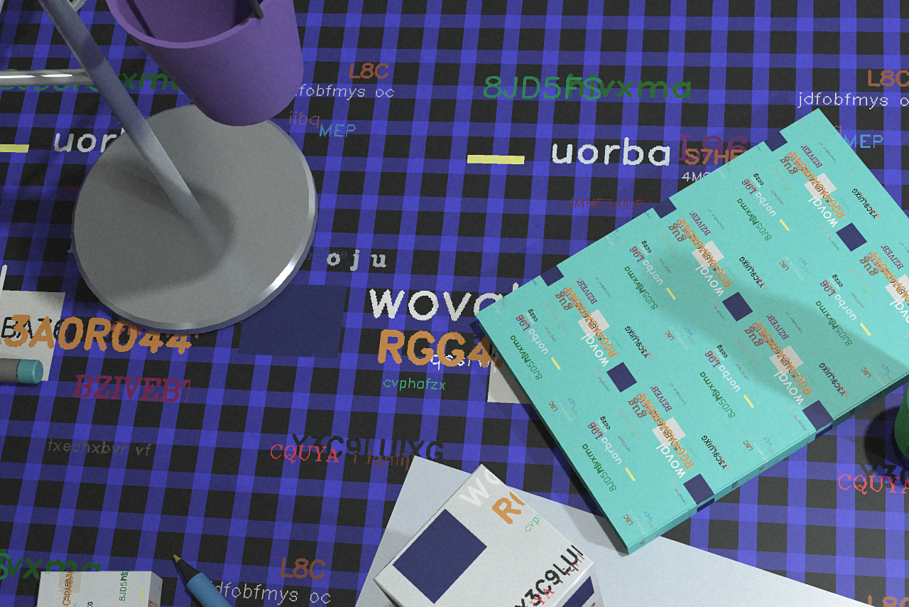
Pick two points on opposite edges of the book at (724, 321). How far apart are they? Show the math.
Real size ~ 16.6 cm
Endpoints: (653, 207), (802, 447)
Apparent size = sqrt((802 - 653)**2 + (447 - 207)**2) = 282 px
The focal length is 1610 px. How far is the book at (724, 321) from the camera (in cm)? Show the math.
Depth = focal length * real size / apparent size = 1610 * 16.6 / 282 = 94.8 cm
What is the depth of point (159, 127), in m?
1.015
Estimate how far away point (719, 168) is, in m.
0.949
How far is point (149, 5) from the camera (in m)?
0.740
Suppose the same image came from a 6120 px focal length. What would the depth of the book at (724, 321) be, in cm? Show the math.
Depth = focal length * real size / apparent size = 6120 * 16.6 / 282 = 360.3 cm
